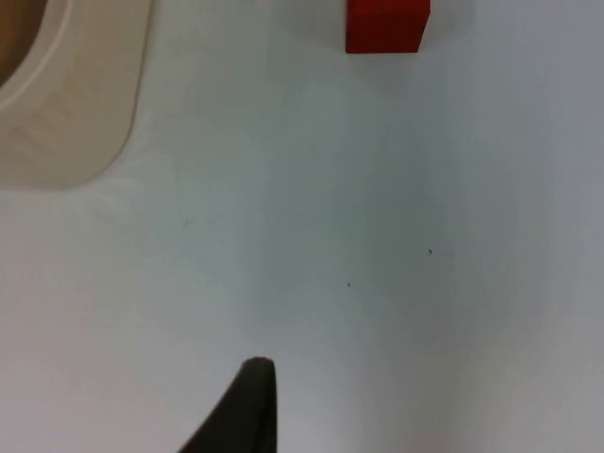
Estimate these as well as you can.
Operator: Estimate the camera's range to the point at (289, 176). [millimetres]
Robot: 387
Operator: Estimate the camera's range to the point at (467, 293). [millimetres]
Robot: 366
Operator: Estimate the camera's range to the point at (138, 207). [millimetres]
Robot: 389
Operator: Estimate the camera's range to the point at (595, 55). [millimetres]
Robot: 391
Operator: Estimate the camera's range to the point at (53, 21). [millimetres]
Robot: 264
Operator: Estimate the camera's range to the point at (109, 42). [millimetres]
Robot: 334
